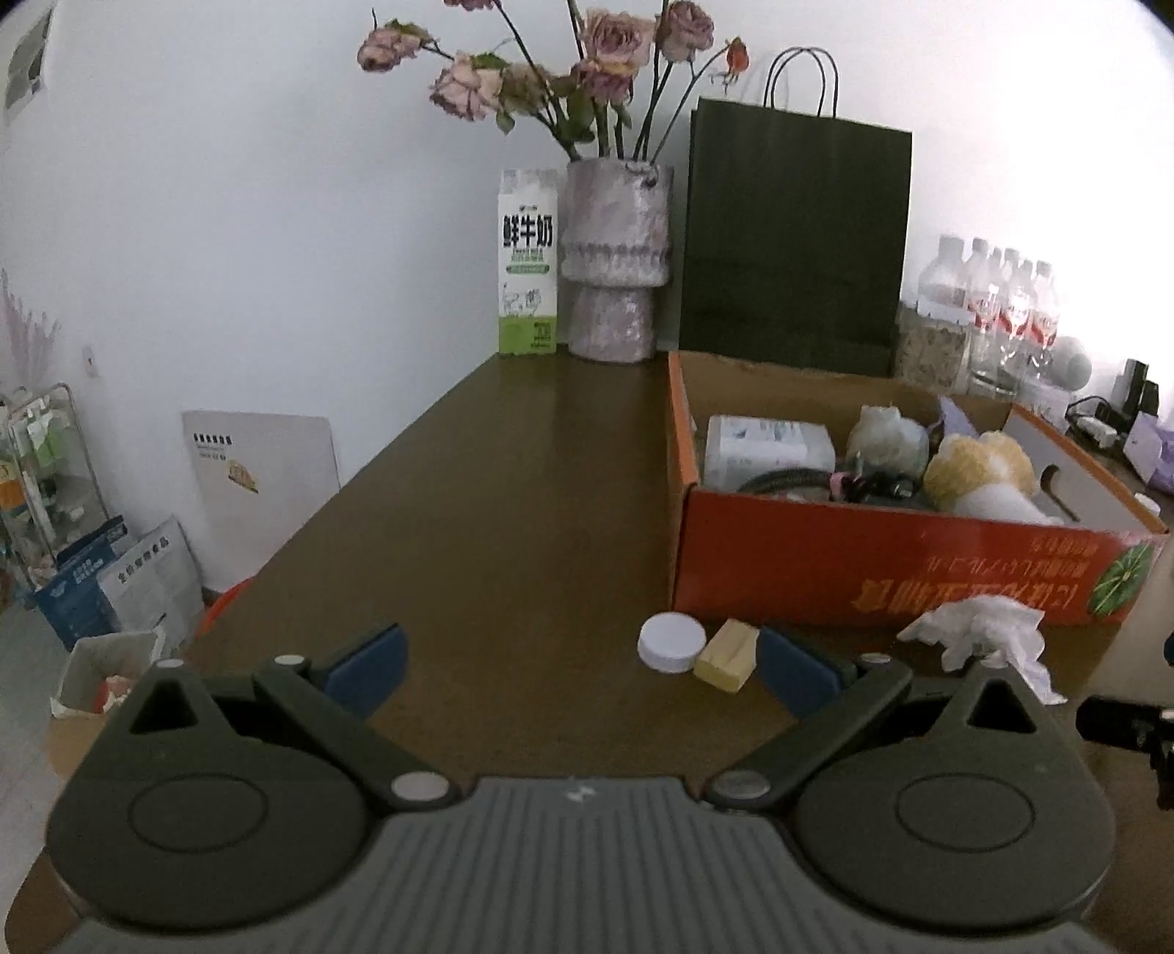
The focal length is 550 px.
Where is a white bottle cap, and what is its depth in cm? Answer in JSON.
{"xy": [670, 643], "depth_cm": 22.8}
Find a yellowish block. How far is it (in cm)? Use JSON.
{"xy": [723, 664], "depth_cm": 21.4}
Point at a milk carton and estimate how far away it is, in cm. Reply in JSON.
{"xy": [527, 200], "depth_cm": 58.1}
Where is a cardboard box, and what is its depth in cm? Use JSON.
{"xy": [748, 558], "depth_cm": 22.7}
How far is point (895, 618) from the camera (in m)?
0.235
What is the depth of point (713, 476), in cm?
33.5
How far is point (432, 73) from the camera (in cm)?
58.8
